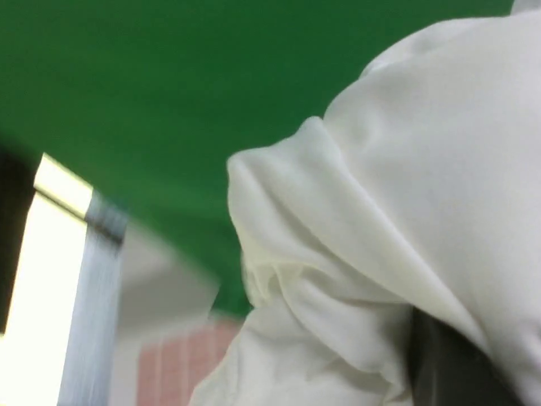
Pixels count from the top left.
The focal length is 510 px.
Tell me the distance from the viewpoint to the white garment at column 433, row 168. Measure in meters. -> 0.100
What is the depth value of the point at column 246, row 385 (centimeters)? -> 11.3
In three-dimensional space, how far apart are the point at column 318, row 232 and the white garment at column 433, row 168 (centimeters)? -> 2.6
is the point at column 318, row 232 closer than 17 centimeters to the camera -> Yes
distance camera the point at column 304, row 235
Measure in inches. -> 4.2
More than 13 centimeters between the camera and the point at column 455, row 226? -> No
